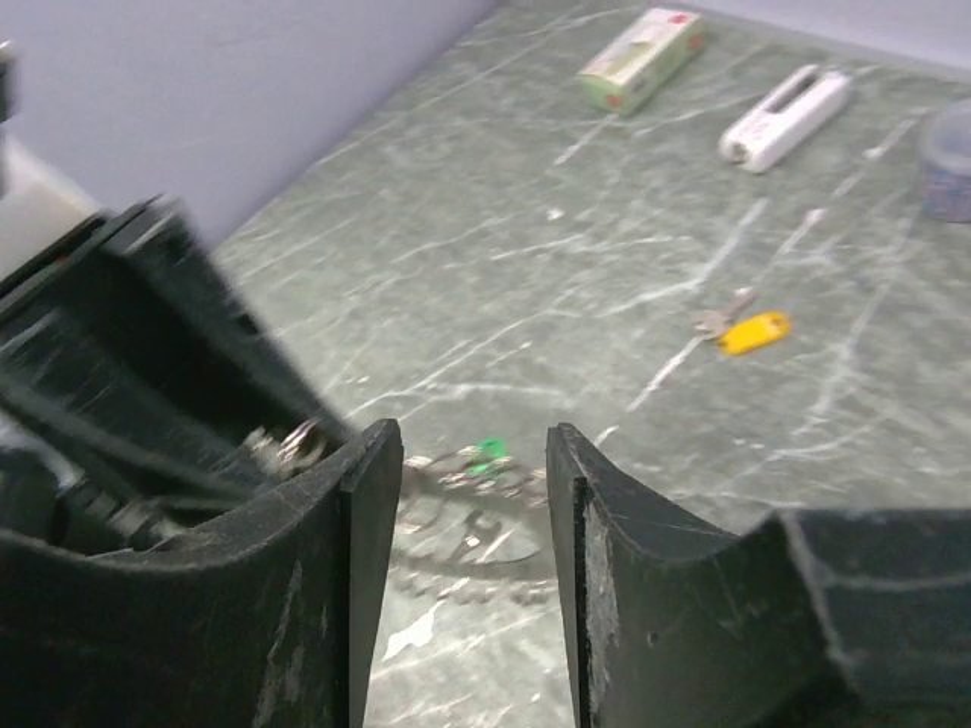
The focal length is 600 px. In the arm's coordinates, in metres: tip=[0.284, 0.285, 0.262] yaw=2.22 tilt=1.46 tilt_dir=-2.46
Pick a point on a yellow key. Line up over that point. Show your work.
Yellow key: pixel (763, 329)
Where the gripper would land: (638, 608)
Error right in the image ≈ 0.107 m
Error up in the image ≈ 0.171 m
Image right, in the arm's axes = (cos(yaw), sin(yaw)) = (cos(2.22), sin(2.22)) = (-0.605, 0.797)
Image up, in the arm's axes = (-sin(yaw), cos(yaw)) = (-0.797, -0.605)
Move = error right · image right + error up · image up = 0.107 · (-0.605, 0.797) + 0.171 · (-0.797, -0.605) = (-0.201, -0.018) m
New position = tip + move = (0.284, 0.285) + (-0.201, -0.018) = (0.083, 0.267) m
Length of the move = √((-0.201)² + (-0.018)²) = 0.202 m
Lined up to begin with (within 0.02 m)? 0.202 ≥ 0.02, so no
